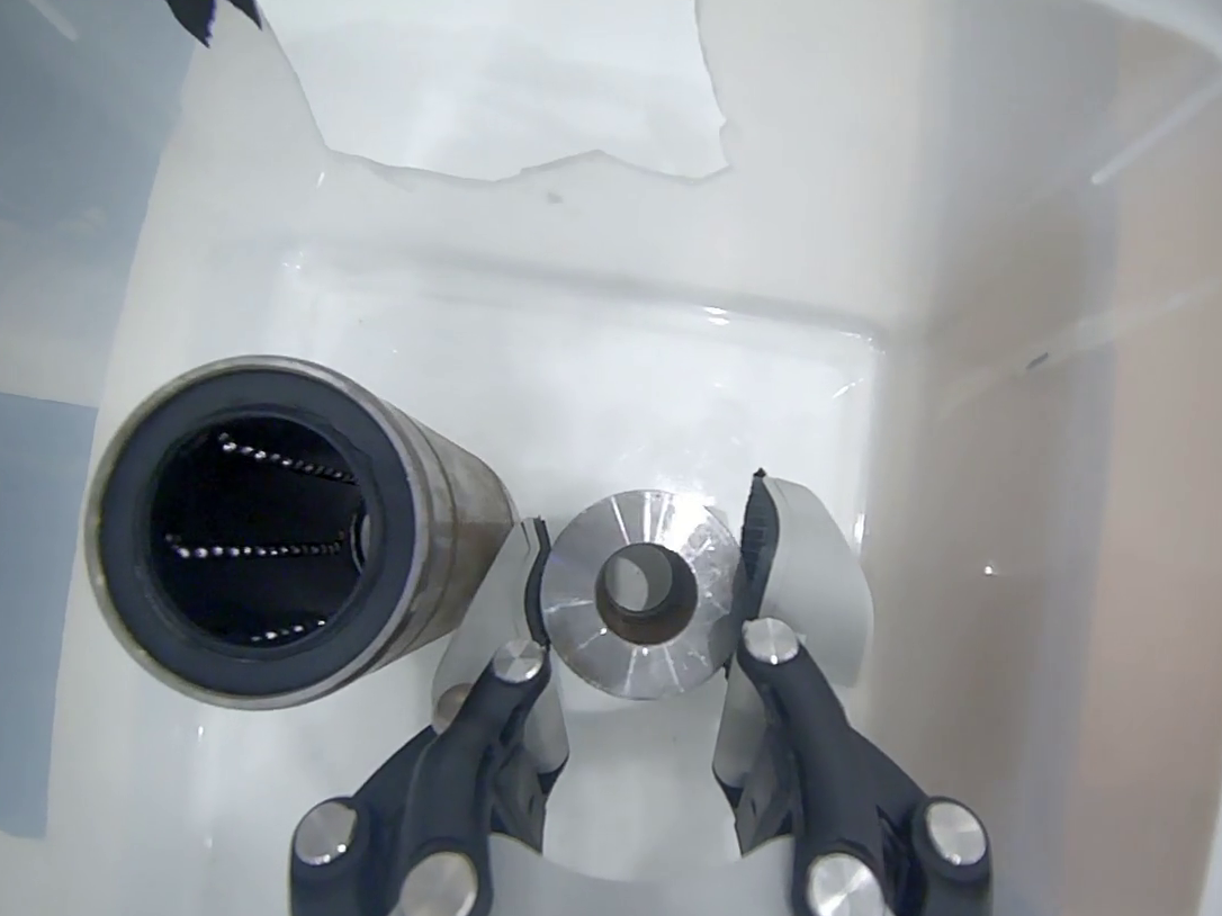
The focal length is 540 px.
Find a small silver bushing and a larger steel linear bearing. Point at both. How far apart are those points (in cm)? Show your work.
Small silver bushing: at (582, 613), depth ≈ 9.6 cm
Larger steel linear bearing: at (446, 515), depth ≈ 8.3 cm
Gap in the image plane ≈ 2.6 cm
Depth gap = 9.6 - 8.3 = 1.3 cm
Total distance = sqrt(gap in the image plane^2 + depth gap^2) = sqrt(2.6^2 + 1.3^2) = 2.9 cm
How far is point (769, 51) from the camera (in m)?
0.075
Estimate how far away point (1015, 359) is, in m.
0.104
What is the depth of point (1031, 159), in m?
0.084
